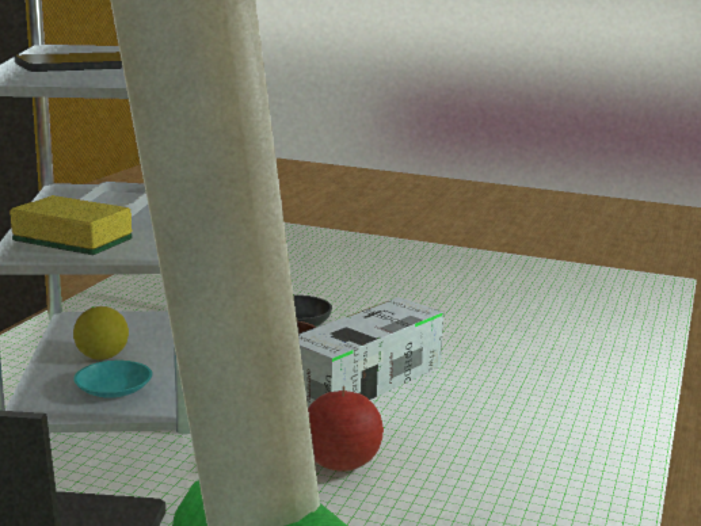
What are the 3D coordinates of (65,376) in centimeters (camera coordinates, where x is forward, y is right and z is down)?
(115.8, -32.3, 12.8)

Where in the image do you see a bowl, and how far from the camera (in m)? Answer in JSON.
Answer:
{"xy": [113, 378], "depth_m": 1.146}

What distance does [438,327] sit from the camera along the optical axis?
1210 mm

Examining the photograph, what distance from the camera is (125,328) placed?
119.1cm

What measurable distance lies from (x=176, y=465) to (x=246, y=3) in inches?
24.01

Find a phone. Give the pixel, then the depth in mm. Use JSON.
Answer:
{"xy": [69, 61], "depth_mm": 1043}

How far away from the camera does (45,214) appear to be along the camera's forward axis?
1037mm

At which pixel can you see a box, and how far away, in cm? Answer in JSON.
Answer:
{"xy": [372, 350], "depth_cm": 112.2}

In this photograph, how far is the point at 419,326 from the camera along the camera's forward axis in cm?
118.0

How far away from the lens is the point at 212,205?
0.512 m

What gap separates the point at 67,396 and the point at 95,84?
353mm

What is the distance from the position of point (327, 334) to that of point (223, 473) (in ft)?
1.837

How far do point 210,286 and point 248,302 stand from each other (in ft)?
0.073

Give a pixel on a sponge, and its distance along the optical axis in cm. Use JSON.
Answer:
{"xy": [71, 224], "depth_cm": 102.5}

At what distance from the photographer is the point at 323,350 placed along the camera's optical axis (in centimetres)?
109.2

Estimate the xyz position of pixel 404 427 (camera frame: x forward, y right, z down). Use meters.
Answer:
(1.082, 0.058, 0.176)

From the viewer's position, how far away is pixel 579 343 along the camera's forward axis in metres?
1.315

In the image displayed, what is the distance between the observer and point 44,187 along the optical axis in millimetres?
1270
